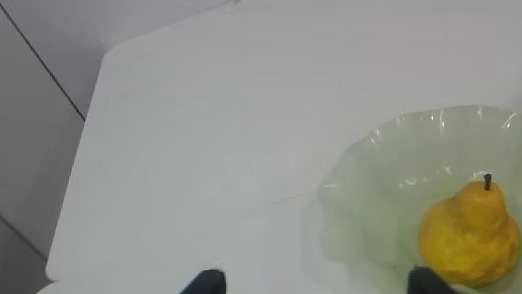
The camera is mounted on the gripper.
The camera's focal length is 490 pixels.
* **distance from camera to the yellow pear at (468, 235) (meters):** 0.35
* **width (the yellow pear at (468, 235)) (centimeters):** 7
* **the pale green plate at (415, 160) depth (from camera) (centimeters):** 48
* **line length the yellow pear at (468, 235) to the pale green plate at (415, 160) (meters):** 0.14
